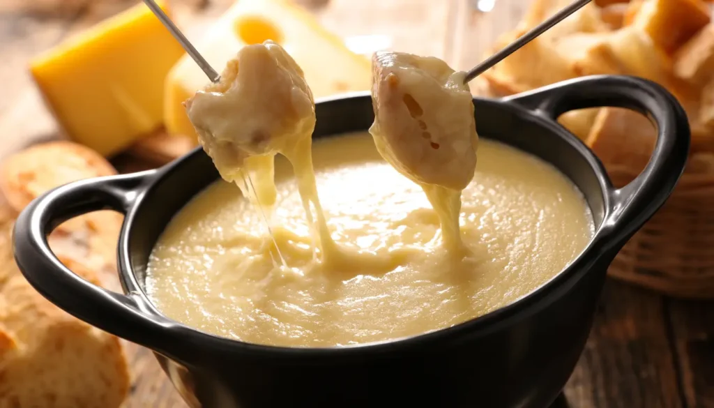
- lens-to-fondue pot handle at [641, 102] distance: 45.7 cm
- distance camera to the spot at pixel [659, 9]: 52.8 cm
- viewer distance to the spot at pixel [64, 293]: 40.4 cm
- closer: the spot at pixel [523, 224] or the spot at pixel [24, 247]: The spot at pixel [24, 247]
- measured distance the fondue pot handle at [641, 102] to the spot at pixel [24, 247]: 23.8 cm
